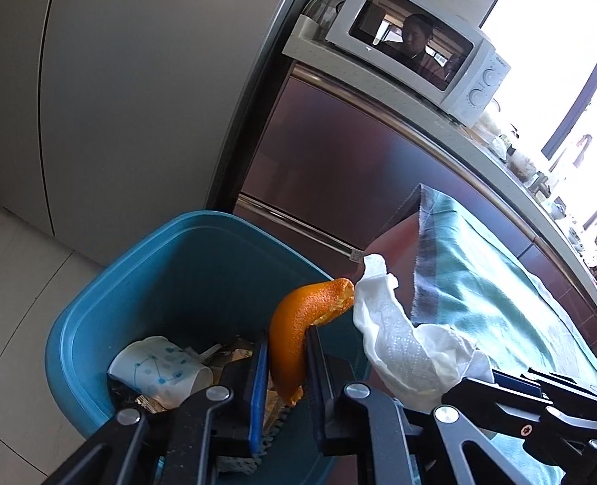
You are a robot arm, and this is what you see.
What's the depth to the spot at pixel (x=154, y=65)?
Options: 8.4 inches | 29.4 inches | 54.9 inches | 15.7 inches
15.7 inches
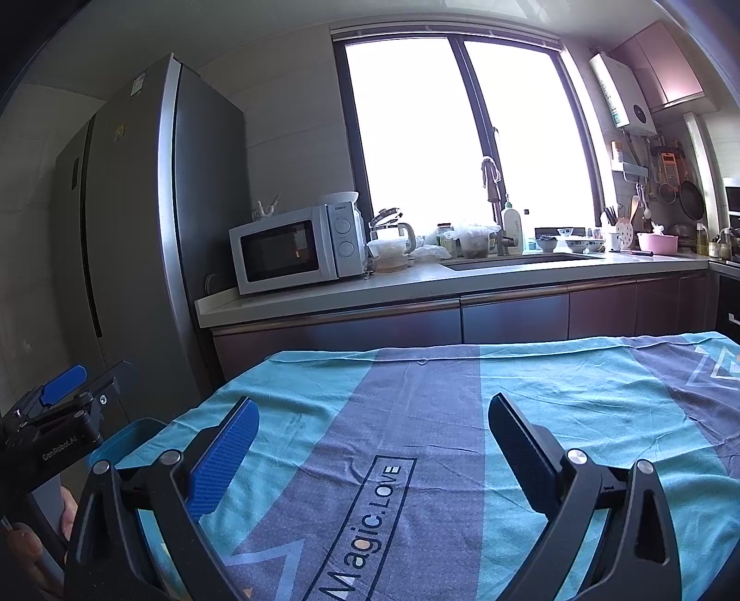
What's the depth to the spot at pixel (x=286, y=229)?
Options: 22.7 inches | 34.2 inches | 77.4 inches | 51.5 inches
34.2 inches
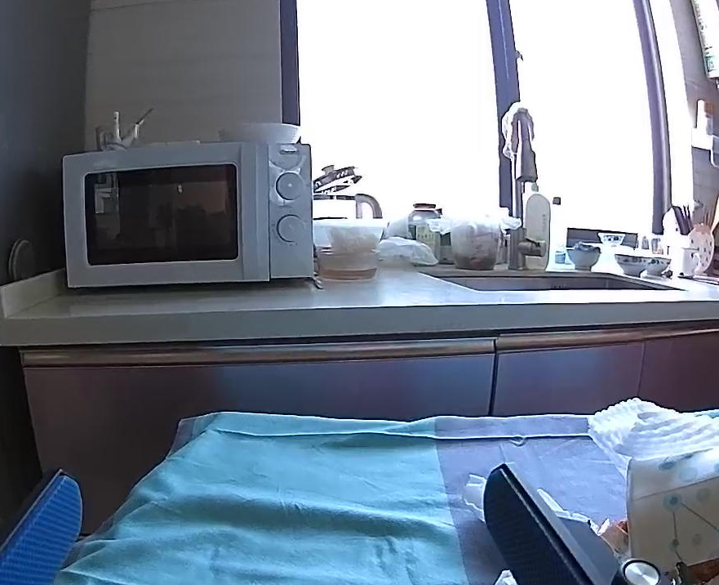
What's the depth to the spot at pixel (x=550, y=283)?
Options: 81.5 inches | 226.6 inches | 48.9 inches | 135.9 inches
48.9 inches
